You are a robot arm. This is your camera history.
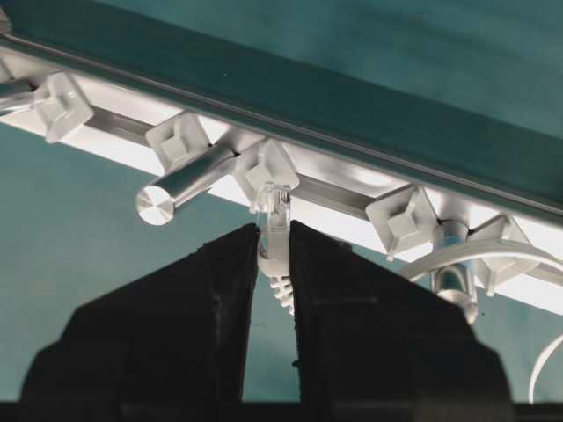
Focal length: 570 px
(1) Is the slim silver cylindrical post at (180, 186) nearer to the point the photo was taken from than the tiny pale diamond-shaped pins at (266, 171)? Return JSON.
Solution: {"answer": true}
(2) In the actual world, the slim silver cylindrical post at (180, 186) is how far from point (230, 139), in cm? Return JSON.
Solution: {"answer_cm": 4.4}
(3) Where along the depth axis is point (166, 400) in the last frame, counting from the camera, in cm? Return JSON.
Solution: {"answer_cm": 8.4}
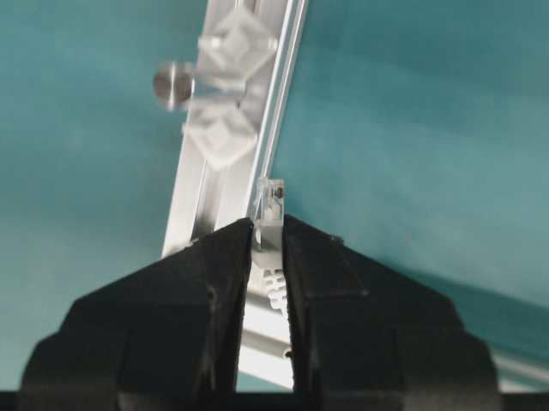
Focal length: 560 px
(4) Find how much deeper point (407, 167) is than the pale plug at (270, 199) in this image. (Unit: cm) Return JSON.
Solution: {"answer_cm": 7.5}
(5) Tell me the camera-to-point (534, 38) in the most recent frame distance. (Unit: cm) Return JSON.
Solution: {"answer_cm": 19.6}
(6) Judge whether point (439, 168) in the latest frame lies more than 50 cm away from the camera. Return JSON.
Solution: {"answer": false}
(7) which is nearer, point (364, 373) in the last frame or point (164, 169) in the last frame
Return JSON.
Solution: {"answer": "point (364, 373) in the last frame"}
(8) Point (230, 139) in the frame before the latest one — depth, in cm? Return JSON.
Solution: {"answer_cm": 20.3}
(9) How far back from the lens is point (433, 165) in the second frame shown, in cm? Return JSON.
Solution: {"answer_cm": 21.3}
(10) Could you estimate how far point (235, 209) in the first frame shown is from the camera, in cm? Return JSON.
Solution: {"answer_cm": 24.6}
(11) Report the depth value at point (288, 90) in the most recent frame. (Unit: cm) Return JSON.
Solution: {"answer_cm": 21.7}
